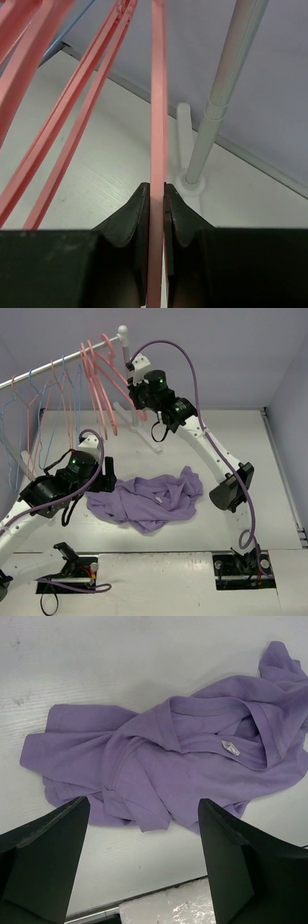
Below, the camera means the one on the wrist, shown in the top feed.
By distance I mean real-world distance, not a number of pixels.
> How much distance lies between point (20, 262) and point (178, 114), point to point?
53.7 centimetres
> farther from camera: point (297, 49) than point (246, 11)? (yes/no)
yes
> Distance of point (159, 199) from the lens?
11.7 centimetres
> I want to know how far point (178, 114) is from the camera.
55.4 centimetres
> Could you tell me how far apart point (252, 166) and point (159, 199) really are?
46.0 centimetres
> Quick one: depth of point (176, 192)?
12.6 centimetres
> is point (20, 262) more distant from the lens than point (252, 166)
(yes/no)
no
